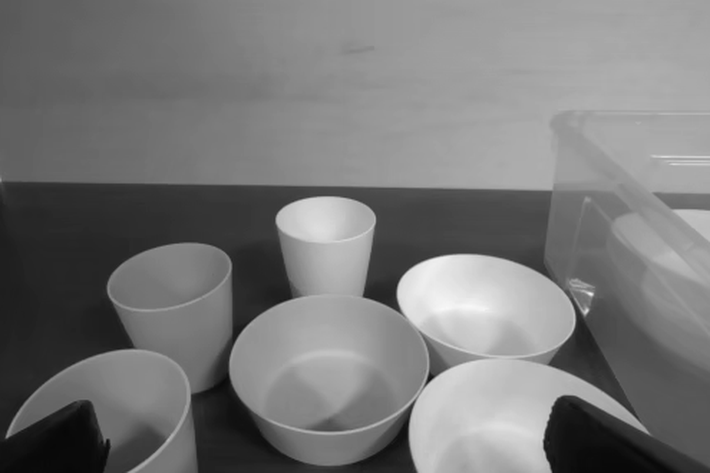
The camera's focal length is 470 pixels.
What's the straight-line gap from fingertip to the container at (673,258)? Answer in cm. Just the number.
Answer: 23
